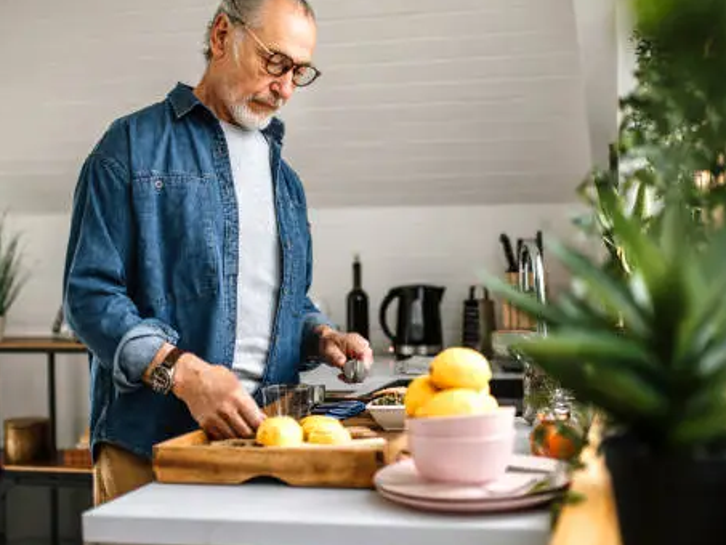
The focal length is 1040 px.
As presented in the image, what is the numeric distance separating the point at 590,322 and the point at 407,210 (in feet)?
12.8

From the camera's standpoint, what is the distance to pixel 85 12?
4187 mm

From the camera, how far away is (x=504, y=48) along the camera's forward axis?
3990mm

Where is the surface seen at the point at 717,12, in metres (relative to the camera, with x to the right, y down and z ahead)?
(0.20, -0.15, 0.58)

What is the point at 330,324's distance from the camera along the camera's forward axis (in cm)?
248

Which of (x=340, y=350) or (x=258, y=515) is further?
(x=340, y=350)

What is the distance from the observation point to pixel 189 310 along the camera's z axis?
219cm

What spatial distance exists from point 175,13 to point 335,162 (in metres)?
0.94

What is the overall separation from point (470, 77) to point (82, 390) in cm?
246

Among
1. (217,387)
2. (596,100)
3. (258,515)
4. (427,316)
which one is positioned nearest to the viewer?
(258,515)

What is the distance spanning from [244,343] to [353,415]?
1.25ft

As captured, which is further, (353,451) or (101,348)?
(101,348)

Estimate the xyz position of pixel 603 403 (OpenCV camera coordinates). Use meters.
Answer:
(0.21, 0.11, 0.89)

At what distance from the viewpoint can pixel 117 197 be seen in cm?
212

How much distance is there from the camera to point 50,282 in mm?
5166

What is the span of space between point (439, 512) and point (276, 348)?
107 cm

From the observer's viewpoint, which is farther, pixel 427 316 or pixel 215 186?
pixel 427 316

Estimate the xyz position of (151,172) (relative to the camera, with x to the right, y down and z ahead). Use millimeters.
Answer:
(-434, -206, 2158)

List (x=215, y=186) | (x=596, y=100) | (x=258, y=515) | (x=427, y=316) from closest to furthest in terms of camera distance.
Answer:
(x=258, y=515) < (x=215, y=186) < (x=596, y=100) < (x=427, y=316)

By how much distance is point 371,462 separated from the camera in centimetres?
149

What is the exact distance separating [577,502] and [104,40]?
140 inches

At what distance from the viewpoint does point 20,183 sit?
5.01 m

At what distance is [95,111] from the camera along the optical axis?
4.56m
